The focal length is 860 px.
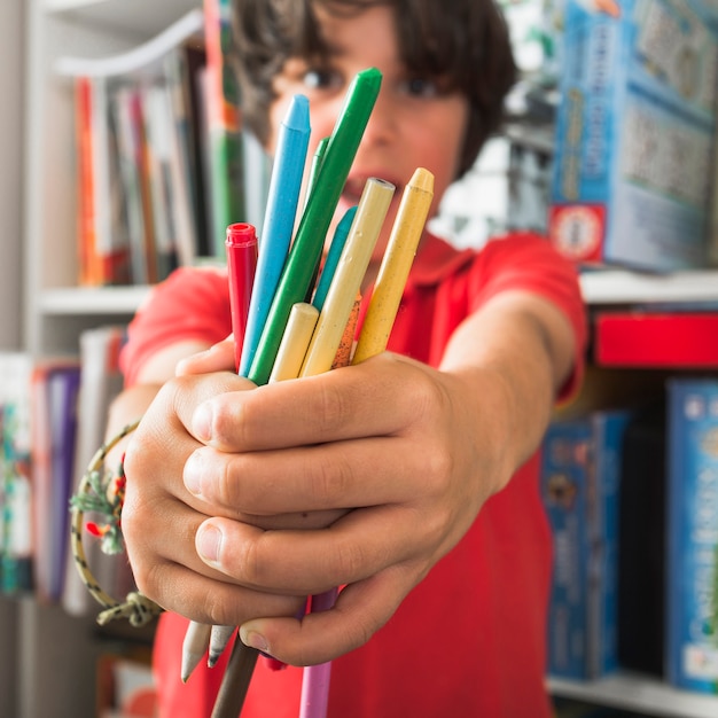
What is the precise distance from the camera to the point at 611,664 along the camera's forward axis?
2.25ft

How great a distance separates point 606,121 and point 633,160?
0.03 meters

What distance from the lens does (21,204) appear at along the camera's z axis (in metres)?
0.98

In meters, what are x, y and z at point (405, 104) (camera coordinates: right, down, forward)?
(0.03, -0.16, 0.55)

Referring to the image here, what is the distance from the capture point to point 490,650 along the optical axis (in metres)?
0.51

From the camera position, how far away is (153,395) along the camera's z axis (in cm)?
31

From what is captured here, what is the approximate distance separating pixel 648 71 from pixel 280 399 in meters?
0.52

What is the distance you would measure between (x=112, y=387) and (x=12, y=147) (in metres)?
0.33

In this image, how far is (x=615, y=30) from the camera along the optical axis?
23.6 inches

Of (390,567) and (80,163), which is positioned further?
(80,163)

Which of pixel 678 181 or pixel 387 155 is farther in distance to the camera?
pixel 678 181

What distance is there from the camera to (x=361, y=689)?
1.51 feet

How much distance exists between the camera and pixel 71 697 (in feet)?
3.21

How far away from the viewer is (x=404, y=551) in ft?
0.77

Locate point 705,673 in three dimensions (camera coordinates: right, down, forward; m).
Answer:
(0.25, 0.23, 0.63)

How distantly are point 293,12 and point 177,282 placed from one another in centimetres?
19

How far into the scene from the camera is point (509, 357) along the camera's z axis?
0.38 m

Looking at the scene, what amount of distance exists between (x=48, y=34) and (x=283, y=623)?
0.89m

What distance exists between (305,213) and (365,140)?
251 millimetres

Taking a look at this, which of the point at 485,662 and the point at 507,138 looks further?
the point at 507,138

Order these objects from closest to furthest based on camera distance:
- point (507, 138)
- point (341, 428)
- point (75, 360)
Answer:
point (341, 428) < point (507, 138) < point (75, 360)

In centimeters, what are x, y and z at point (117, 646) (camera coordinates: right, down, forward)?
(-28, 33, 100)

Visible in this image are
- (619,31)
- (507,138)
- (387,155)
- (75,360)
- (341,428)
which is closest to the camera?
(341,428)
